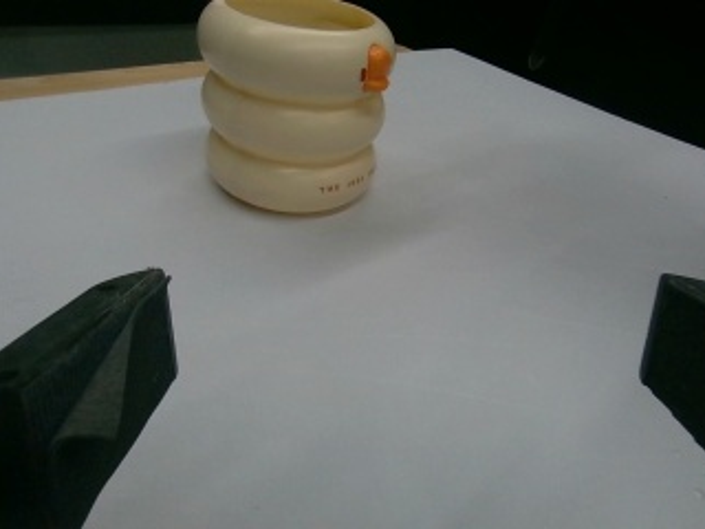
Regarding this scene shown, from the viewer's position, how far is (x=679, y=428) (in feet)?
0.645

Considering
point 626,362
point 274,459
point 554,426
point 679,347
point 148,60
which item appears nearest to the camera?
point 679,347

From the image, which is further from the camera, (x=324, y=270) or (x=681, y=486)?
(x=324, y=270)

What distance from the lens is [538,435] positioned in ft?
0.608

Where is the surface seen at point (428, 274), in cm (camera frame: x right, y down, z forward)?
(4.0, 0.5, 25.4)

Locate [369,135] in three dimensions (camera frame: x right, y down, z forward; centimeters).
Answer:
(0.9, -7.1, 26.4)

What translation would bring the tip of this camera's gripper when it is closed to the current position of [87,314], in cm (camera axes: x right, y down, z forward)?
(-5.0, 0.0, -4.4)

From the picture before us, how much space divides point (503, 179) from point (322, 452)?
259 millimetres

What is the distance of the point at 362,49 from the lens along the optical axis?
0.228 m

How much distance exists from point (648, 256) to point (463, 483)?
216 mm

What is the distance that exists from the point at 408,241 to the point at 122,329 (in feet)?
0.709

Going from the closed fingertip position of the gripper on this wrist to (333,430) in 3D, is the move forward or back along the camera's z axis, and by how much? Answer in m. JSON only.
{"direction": "forward", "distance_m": 0.061}

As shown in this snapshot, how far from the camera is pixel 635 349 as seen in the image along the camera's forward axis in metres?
0.231

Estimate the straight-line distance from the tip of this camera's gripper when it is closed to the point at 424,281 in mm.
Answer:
138

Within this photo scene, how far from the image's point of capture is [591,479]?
0.569 ft

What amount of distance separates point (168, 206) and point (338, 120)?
0.107 meters

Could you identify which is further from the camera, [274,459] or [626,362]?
[626,362]

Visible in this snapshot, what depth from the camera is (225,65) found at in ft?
0.754

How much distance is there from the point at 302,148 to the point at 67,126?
7.46 inches

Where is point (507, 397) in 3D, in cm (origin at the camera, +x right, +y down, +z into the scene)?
(6.5, 5.5, 19.7)

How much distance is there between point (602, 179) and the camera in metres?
0.379

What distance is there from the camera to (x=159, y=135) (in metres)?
0.334

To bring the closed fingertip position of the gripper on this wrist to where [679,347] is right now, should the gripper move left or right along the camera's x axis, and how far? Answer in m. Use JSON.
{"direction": "right", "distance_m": 0.045}

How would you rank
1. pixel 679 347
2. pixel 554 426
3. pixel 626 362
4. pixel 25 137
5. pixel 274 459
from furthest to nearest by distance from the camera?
pixel 25 137 > pixel 626 362 > pixel 554 426 > pixel 274 459 > pixel 679 347

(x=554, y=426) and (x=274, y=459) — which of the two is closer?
(x=274, y=459)

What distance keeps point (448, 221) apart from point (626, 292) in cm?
10.9

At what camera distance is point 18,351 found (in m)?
0.061
